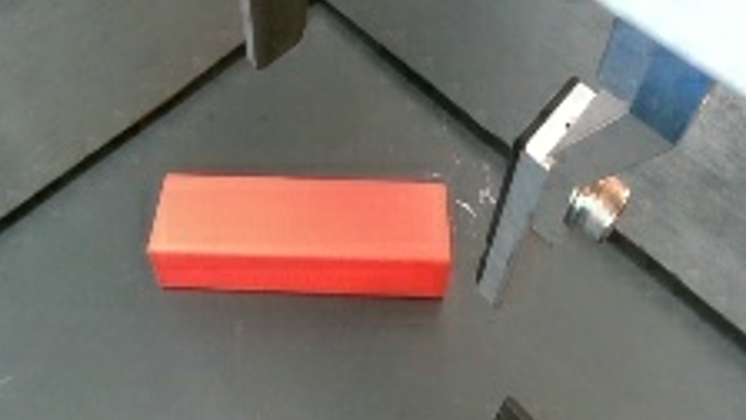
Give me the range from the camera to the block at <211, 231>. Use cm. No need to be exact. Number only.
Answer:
26
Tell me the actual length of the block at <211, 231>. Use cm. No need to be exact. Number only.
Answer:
15
